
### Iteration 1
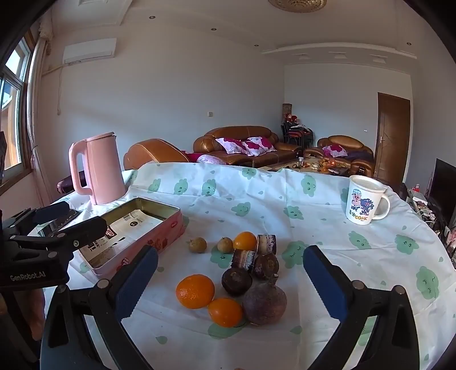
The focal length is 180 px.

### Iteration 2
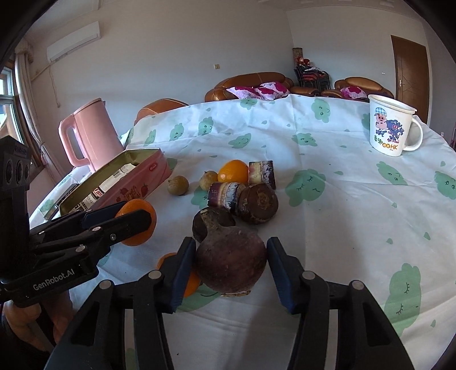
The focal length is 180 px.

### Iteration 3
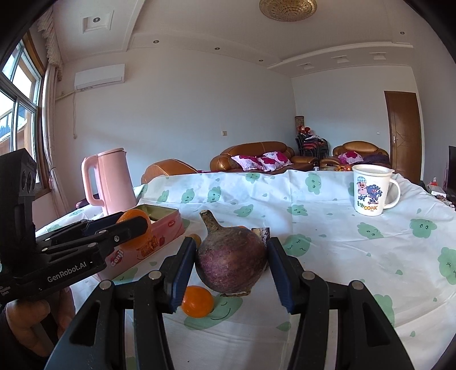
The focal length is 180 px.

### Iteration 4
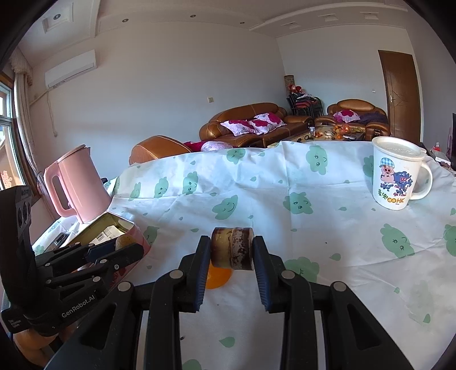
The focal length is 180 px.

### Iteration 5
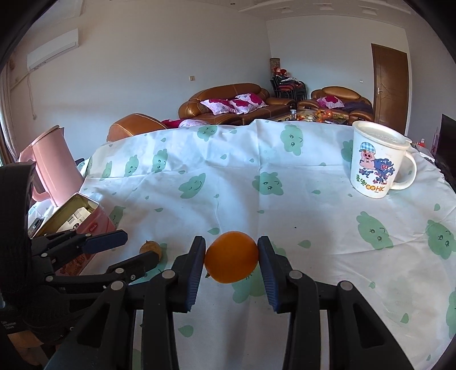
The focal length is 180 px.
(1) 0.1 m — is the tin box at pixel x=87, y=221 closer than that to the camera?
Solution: No.
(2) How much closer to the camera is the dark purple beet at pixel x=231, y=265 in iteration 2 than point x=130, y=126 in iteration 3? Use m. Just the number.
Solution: 1.99
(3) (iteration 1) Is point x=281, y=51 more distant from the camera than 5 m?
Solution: No.
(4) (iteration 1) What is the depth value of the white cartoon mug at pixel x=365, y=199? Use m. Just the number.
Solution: 0.30
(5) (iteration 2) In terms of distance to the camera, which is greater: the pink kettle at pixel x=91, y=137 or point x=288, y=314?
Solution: pink kettle at pixel x=91, y=137
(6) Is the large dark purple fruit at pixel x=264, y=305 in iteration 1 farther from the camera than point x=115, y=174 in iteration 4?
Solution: No.
